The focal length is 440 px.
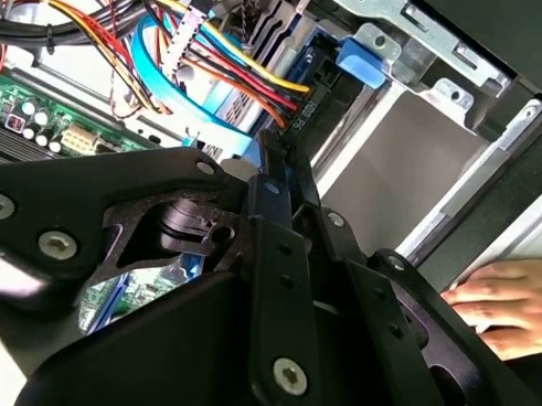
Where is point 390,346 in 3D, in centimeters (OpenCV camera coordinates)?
(2.2, 2.7, 8.2)

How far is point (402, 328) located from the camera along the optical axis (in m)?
0.089

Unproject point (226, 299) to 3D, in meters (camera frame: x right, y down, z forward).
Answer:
(-0.009, 0.018, 0.084)

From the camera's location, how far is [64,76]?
285 mm

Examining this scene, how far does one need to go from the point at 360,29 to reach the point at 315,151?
0.048 metres

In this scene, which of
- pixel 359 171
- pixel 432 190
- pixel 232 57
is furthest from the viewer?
pixel 359 171

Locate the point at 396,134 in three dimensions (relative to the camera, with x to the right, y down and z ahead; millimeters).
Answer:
(74, -41, 260)

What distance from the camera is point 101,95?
0.293m

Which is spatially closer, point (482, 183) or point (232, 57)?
point (232, 57)

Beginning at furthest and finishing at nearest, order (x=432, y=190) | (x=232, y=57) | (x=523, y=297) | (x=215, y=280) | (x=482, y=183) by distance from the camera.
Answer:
1. (x=523, y=297)
2. (x=432, y=190)
3. (x=482, y=183)
4. (x=232, y=57)
5. (x=215, y=280)

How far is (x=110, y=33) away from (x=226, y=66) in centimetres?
10.7

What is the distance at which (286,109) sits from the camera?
15.5 cm

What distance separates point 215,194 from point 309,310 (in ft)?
0.138

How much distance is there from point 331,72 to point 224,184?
0.070 metres

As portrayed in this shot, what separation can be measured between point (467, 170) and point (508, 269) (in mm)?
283

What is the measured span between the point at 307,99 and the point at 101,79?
194 mm

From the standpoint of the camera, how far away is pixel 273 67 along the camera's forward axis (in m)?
0.166

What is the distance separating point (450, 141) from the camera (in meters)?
0.205

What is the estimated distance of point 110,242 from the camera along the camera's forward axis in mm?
93

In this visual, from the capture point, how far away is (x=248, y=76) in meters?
0.148

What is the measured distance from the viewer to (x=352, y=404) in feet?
0.248

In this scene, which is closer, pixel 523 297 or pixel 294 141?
pixel 294 141

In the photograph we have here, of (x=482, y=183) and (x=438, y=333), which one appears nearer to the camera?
(x=438, y=333)
